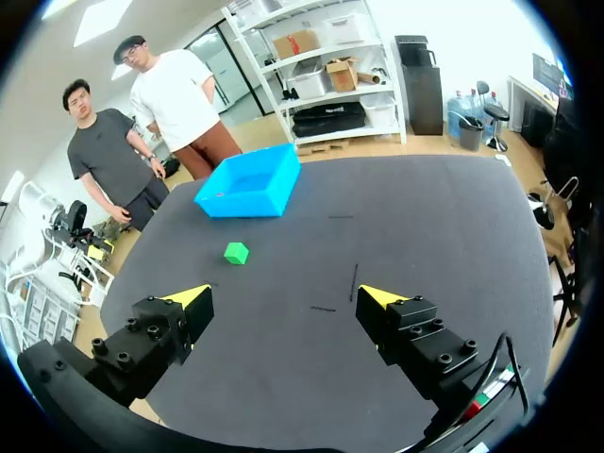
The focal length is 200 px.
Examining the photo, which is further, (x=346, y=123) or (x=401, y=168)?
(x=346, y=123)

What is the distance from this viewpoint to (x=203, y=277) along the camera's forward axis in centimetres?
37.6

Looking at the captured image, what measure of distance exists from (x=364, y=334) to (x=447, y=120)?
2.212 m

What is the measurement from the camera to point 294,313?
10.42 inches

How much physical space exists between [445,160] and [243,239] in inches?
18.74

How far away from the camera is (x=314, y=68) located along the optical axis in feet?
4.196

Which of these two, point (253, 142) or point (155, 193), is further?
point (253, 142)

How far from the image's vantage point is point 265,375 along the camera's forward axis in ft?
0.697

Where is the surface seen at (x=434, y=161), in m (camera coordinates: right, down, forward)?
(0.309, -0.127, 0.339)

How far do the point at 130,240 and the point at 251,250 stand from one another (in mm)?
3009

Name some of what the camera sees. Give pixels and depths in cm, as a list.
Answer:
- box (240, 204): 40.5 cm
- cube (236, 252): 34.8 cm

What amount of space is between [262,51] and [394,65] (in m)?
2.277

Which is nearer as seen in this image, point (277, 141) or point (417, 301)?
point (417, 301)

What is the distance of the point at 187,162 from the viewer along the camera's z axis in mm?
1028

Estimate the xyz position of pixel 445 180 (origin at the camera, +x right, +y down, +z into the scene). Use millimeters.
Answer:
(299, -77, 298)

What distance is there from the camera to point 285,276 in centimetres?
31.3

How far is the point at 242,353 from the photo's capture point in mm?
245

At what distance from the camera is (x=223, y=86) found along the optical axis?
10.084 feet
